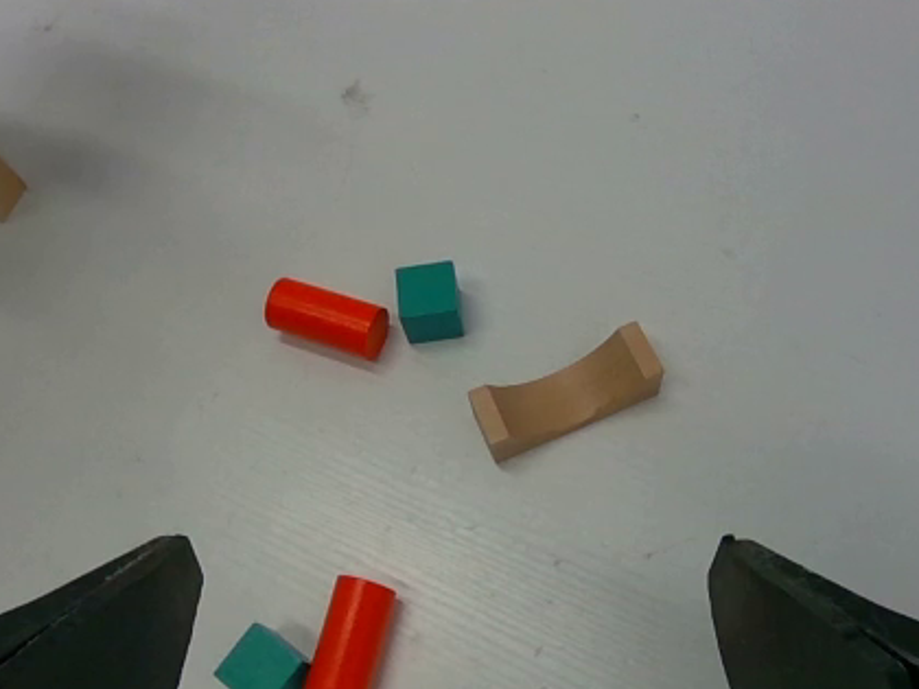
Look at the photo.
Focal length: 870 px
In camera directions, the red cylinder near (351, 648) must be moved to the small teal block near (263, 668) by 32 mm left, 7 mm down and 1 mm back.
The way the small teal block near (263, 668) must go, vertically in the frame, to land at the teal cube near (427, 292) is up.
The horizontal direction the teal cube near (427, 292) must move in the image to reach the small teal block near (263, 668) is left.
